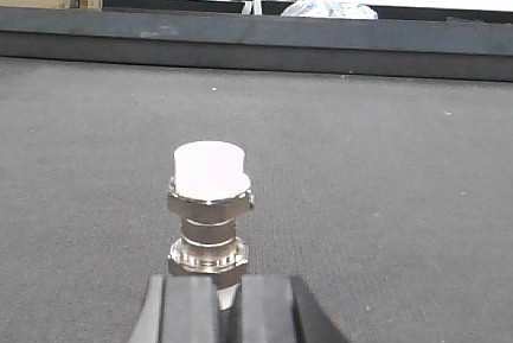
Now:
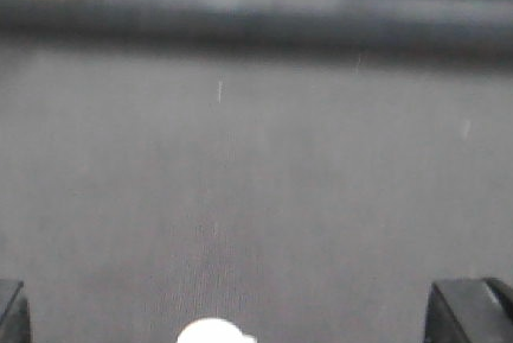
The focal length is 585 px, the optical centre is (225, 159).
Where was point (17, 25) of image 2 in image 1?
[24, 43]
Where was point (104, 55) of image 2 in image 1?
[106, 68]
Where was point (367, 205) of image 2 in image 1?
[359, 155]
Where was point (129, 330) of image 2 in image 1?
[126, 225]
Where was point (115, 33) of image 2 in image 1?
[116, 52]
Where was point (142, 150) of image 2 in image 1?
[141, 121]
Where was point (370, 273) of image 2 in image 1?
[363, 194]
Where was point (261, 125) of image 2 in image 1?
[254, 108]
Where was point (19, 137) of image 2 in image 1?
[22, 111]
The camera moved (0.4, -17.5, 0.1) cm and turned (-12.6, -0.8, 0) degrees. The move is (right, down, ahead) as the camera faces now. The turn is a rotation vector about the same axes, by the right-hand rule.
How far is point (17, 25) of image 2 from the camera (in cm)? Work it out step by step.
Same point in image 1: (24, 43)
Lens distortion: small
With the camera's turn undone = (24, 43) rotated by (12.6, 0.8, 0) degrees = (19, -98)
Shift in y = -98 - 25 = -123 px
Pixels from centre = -98 - 159 = -257 px
Depth = (focal length * move down - pixels from centre * move ahead) / shift = (585 * (-17.5) - (-257) * 0.1) / (-123) = (-10237.5 - (-25.7)) / (-123) = -10211.8 / (-123) = 83.0 cm
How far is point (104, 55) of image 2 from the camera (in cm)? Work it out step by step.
Same point in image 1: (106, 68)
Lens distortion: small
With the camera's turn undone = (106, 68) rotated by (12.6, 0.8, 0) degrees = (107, -70)
Shift in y = -70 - 55 = -125 px
Pixels from centre = -70 - 159 = -229 px
Depth = (focal length * move down - pixels from centre * move ahead) / shift = (585 * (-17.5) - (-229) * 0.1) / (-125) = (-10237.5 - (-22.9)) / (-125) = -10214.6 / (-125) = 81.7 cm
